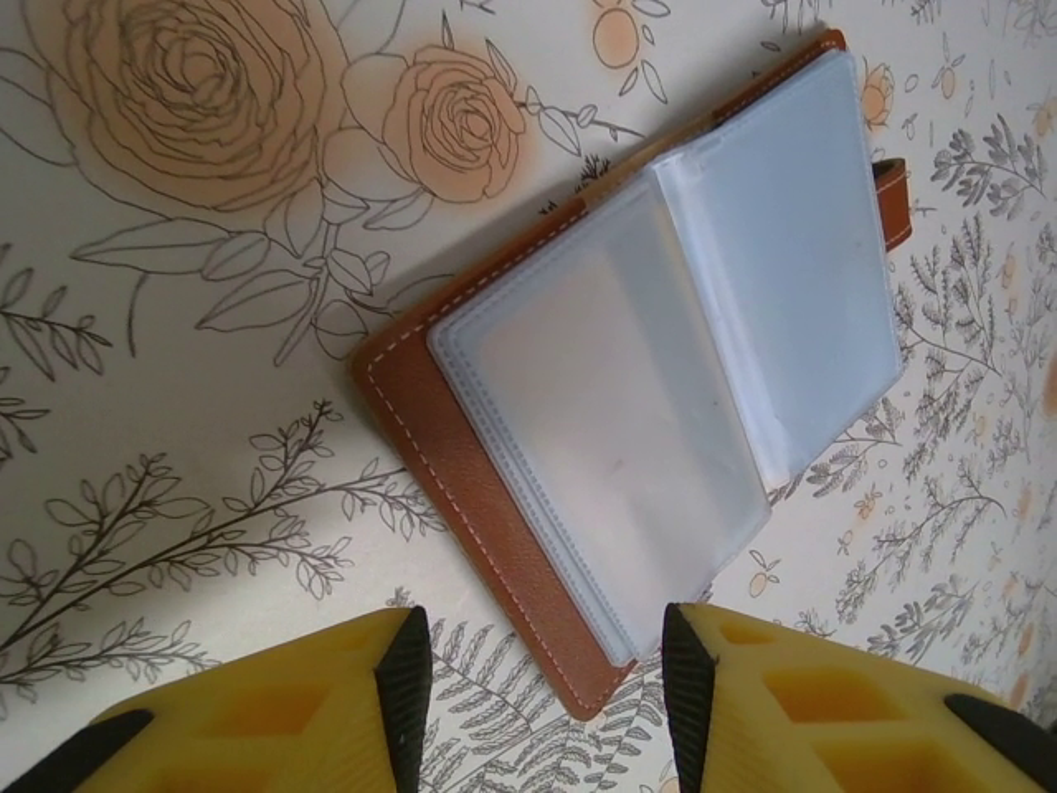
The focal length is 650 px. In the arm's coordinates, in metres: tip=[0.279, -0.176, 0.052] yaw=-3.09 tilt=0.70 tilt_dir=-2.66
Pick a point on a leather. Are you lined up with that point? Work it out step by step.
Leather: pixel (398, 379)
Spot straight below the gripper: (422, 547)
Error right in the picture ≈ -0.006 m
Error up in the picture ≈ 0.035 m
Picture right, in the arm's axes = (cos(yaw), sin(yaw)) = (cos(-3.09), sin(-3.09)) = (-0.999, -0.052)
Picture up, in the arm's axes = (-sin(yaw), cos(yaw)) = (0.052, -0.999)
Move = error right · picture right + error up · picture up = -0.006 · (-0.999, -0.052) + 0.035 · (0.052, -0.999) = (0.008, -0.035) m
Target = tip + move = (0.279, -0.176) + (0.008, -0.035) = (0.287, -0.211) m
Distance to move = √(0.008² + (-0.035)²) = 0.036 m
Lined up (within 0.02 m)? 0.036 ≥ 0.02, so no
